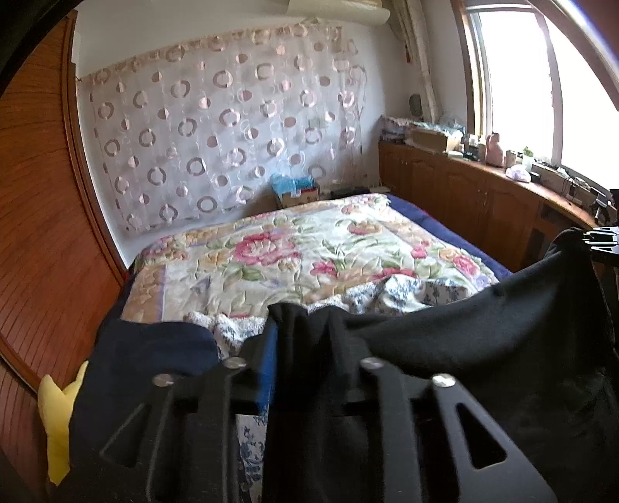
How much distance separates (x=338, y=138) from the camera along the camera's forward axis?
1.72m

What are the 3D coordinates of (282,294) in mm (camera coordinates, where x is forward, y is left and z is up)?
(694, 60, -98)

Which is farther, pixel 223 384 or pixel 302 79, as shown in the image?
pixel 302 79

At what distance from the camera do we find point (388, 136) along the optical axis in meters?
1.76

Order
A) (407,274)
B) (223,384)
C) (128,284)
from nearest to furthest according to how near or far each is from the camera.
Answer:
(223,384) → (407,274) → (128,284)

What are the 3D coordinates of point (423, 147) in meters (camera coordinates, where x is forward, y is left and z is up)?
(1.442, -0.872, 0.822)

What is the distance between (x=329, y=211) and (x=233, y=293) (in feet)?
2.15

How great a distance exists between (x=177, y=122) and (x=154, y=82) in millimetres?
386

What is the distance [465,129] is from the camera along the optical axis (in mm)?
1302

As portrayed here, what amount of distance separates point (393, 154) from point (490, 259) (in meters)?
1.34

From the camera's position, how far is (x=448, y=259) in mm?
740

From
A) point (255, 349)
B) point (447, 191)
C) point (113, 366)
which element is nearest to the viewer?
point (255, 349)

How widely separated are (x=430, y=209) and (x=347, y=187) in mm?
723

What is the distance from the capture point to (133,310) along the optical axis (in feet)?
2.19

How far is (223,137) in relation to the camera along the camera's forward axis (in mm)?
1463

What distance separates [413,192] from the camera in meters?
1.67

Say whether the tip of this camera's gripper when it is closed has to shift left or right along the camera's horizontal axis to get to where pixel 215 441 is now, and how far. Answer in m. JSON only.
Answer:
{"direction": "left", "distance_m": 0.021}

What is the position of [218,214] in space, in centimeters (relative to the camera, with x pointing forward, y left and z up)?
(173.3, 64.4, 35.2)

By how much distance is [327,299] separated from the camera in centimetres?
64.1

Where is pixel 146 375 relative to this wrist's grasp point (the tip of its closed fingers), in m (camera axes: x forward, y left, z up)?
(0.003, 0.114, -0.049)

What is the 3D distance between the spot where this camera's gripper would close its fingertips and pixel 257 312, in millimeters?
540

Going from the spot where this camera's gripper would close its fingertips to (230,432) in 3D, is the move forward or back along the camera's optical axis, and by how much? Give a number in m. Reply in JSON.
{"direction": "back", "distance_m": 0.082}

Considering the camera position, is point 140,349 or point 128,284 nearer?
point 140,349

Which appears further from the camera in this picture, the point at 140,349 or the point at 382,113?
the point at 382,113

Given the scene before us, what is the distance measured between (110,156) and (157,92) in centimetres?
57.4

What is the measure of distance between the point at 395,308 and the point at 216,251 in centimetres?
72.6

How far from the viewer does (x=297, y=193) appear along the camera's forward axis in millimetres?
1620
